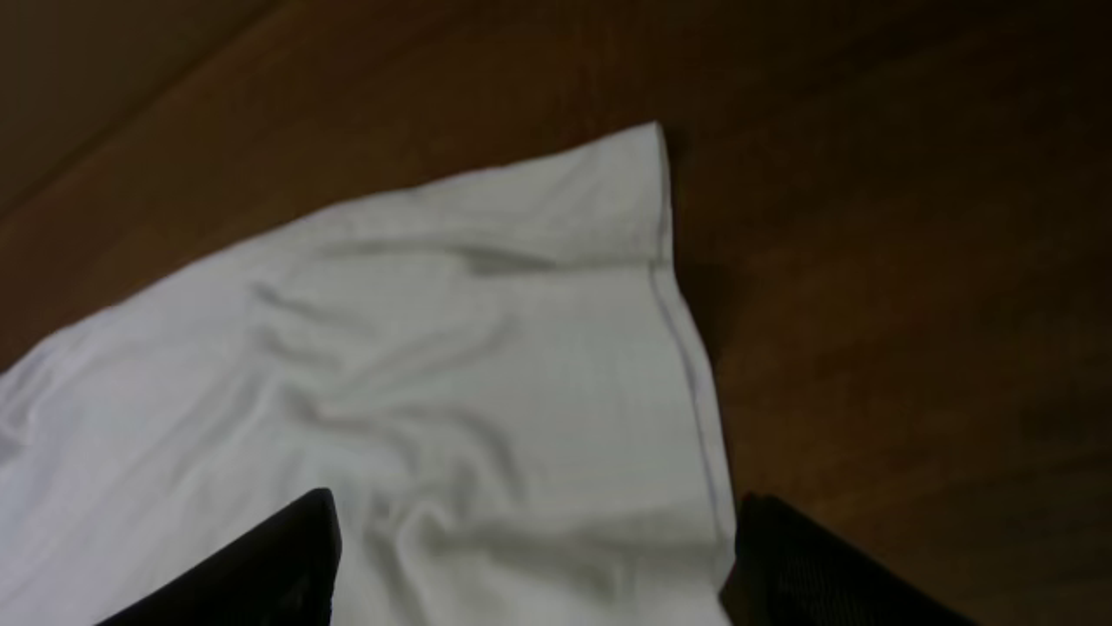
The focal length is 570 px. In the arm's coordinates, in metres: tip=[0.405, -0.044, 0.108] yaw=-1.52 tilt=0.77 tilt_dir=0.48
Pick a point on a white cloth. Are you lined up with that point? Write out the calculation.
White cloth: pixel (426, 355)
Where the gripper would land, going straight down: (676, 487)
Offset right in the picture ≈ -0.110 m
Offset up in the picture ≈ 0.055 m
Picture right, in the arm's axes = (cos(yaw), sin(yaw)) = (cos(-1.52), sin(-1.52)) = (0.051, -0.999)
Picture up, in the arm's axes = (-sin(yaw), cos(yaw)) = (0.999, 0.051)
Move = offset right * picture right + offset up * picture up = -0.110 * (0.051, -0.999) + 0.055 * (0.999, 0.051) = (0.049, 0.113) m
New position = tip + move = (0.405, -0.044) + (0.049, 0.113) = (0.454, 0.069) m
Distance to move = sqrt(0.049^2 + 0.113^2) = 0.123 m
Lined up (within 0.02 m)? 0.123 >= 0.02, so no
